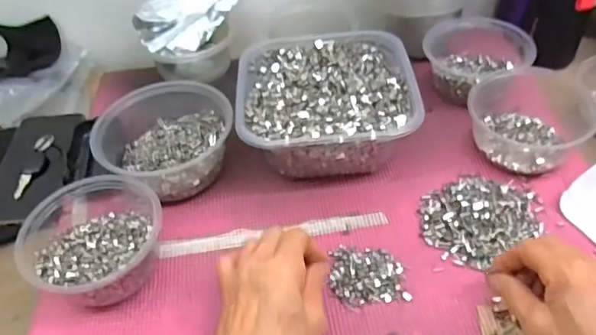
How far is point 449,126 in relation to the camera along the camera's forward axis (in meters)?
0.559

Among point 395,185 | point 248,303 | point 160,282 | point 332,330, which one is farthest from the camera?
point 395,185

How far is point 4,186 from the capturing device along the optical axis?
53.4cm

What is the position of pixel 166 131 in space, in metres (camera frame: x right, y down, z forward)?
(-0.139, -0.038, 0.546)

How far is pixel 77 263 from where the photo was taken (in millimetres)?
410

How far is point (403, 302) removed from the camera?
0.419 meters

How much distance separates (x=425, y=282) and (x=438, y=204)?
8.0cm

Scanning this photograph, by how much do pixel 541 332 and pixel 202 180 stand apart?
1.035ft

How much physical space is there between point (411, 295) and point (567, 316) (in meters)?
0.128

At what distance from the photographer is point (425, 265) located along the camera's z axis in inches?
17.42

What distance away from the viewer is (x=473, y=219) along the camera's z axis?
451mm

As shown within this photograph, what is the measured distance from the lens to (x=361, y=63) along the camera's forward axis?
545 mm

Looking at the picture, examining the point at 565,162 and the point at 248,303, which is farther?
the point at 565,162

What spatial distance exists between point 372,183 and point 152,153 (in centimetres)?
22.4

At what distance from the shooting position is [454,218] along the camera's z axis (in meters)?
0.457

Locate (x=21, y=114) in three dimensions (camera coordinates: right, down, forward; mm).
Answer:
(-341, -65, 631)

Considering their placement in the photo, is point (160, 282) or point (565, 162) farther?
point (565, 162)

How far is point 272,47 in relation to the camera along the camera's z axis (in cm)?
57.1

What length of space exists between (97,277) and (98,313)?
5.8 cm

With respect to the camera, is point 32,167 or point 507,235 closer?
point 507,235

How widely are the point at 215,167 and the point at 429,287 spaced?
229mm

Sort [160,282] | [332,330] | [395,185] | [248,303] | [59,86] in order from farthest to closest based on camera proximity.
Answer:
[59,86]
[395,185]
[160,282]
[332,330]
[248,303]

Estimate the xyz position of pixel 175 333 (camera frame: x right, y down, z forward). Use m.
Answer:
(-0.100, 0.135, 0.420)
